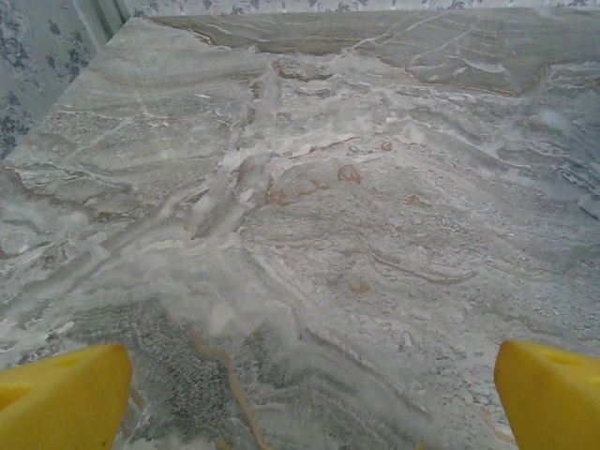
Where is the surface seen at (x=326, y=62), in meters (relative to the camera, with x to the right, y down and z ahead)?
(0.018, -0.132, 0.297)

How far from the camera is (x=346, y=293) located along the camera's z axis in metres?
0.170

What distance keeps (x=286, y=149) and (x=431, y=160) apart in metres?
0.090

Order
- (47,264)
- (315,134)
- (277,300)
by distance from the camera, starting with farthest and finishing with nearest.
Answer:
(315,134)
(47,264)
(277,300)

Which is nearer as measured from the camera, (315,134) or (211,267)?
(211,267)

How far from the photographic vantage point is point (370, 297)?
16.8 cm

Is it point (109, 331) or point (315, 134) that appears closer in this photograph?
point (109, 331)

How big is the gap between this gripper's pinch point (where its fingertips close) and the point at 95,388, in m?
0.049

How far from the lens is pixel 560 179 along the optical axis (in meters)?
0.204

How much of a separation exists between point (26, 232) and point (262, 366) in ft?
0.528

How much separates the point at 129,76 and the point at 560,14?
0.376 meters

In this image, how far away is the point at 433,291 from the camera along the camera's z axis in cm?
16.8

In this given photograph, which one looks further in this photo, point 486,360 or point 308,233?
point 308,233

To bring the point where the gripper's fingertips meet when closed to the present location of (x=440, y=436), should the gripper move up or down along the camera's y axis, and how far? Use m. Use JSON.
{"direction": "down", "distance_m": 0.042}

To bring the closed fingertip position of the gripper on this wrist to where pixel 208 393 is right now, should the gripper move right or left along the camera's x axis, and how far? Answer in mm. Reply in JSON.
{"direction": "left", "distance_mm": 40}

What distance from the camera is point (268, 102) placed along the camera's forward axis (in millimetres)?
268

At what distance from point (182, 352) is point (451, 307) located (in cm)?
12.0

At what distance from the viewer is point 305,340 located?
0.520ft

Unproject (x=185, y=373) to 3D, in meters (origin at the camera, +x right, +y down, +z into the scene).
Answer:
(-0.050, 0.062, 0.153)

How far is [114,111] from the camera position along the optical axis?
0.277 metres

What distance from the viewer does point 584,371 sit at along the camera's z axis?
0.071 m

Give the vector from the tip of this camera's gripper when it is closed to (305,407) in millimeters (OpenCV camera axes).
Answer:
(-1, 36, 49)

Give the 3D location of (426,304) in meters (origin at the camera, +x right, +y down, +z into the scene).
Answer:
(0.054, 0.035, 0.165)

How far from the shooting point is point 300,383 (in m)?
0.148

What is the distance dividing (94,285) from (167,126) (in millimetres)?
126

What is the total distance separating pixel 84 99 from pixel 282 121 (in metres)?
0.165

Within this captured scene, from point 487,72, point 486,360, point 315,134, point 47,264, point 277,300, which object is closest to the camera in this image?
point 486,360
